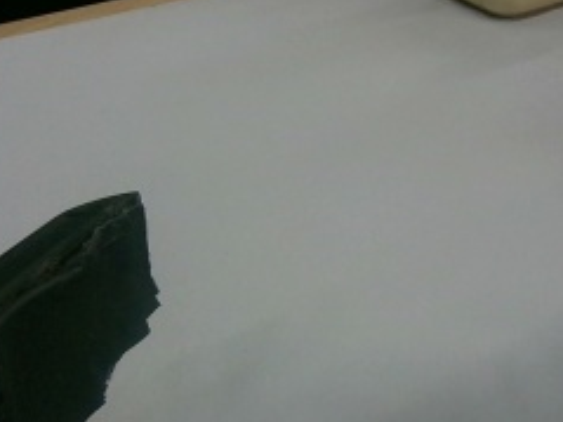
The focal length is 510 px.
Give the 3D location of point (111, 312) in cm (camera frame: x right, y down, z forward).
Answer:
(-2.5, 1.5, 8.2)

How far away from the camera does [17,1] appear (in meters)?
1.634

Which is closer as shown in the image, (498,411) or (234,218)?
(498,411)

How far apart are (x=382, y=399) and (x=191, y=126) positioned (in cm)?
17.9

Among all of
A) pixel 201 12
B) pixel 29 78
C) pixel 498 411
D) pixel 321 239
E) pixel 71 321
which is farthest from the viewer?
pixel 201 12

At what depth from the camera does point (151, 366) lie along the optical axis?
0.173m

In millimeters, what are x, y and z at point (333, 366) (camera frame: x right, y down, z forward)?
(17, 49, 162)

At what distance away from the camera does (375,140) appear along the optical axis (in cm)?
24.7

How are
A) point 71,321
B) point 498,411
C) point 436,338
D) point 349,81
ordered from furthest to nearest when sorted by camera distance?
point 349,81 > point 436,338 > point 498,411 > point 71,321

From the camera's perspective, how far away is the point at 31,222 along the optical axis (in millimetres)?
236

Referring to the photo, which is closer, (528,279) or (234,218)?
(528,279)

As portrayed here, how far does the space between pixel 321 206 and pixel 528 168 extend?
0.094 m

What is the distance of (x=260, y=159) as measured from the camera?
248 mm

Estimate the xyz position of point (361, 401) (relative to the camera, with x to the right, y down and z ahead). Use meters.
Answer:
(0.024, 0.057, 0.152)

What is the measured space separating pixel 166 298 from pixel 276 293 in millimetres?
41

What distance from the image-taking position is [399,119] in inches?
10.11

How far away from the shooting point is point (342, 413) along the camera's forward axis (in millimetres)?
150

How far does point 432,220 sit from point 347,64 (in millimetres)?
143

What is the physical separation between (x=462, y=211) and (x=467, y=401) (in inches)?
3.24

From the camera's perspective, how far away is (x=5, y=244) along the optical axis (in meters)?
0.227

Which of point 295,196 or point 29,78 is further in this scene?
point 29,78

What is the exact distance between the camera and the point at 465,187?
0.697 feet

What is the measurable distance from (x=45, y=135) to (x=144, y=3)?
24.3cm
